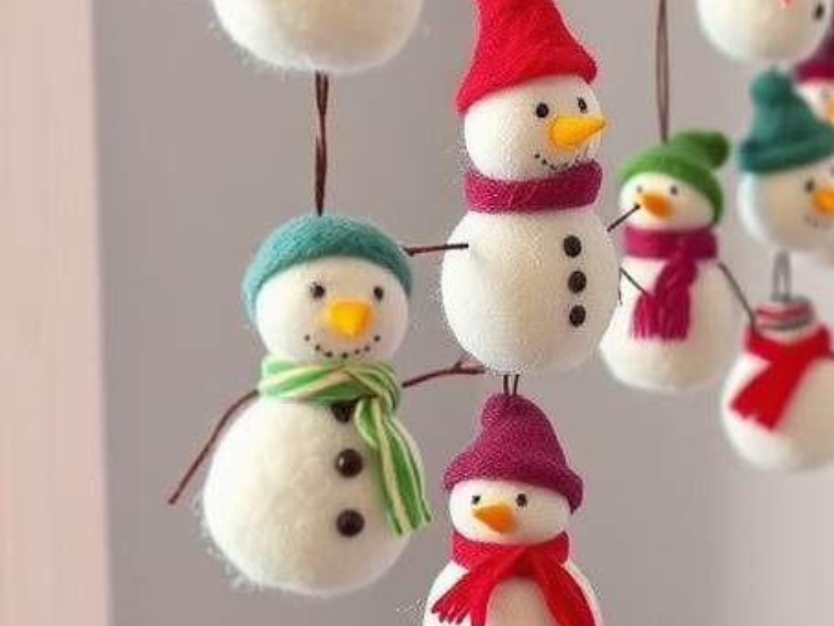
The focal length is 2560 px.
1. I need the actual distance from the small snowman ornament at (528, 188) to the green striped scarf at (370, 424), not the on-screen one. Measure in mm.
87 mm
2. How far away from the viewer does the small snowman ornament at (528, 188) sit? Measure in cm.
77.9 cm
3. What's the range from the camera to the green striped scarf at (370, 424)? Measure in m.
0.761 m
